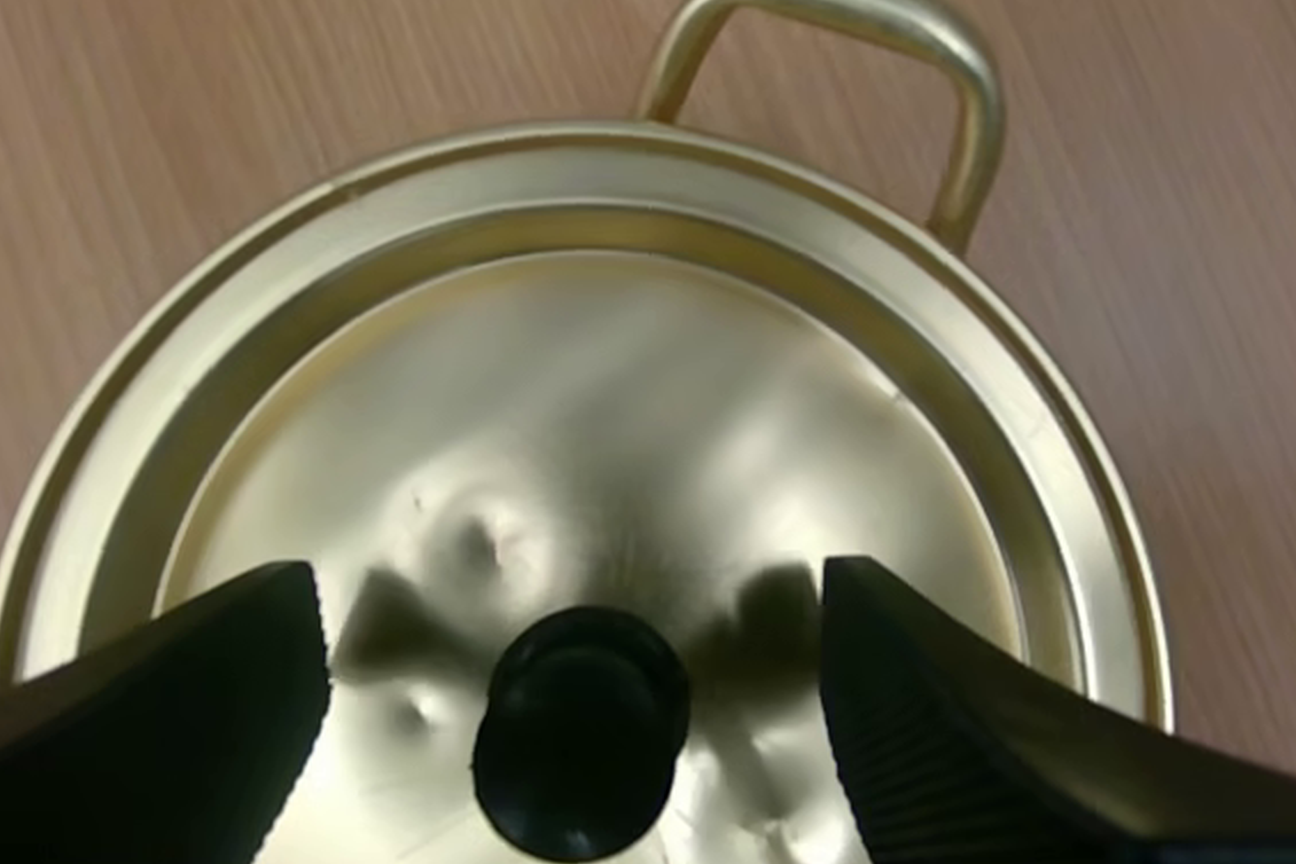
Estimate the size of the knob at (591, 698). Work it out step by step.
True size ≈ 3.2 cm
Opposite edges: (549, 860), (614, 611)
Size in the image = √((614 − 549)² + (860 − 611)²) = 257 px
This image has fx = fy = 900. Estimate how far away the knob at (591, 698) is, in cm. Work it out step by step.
Depth = focal length × true size ÷ size in the image = 900 × 3.2 ÷ 257 = 11.2 cm
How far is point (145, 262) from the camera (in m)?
0.22
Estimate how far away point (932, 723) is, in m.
0.08
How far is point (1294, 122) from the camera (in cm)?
21.5
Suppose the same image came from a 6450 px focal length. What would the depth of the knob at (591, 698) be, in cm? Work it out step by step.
Depth = focal length × true size ÷ size in the image = 6450 × 3.2 ÷ 257 = 80.3 cm
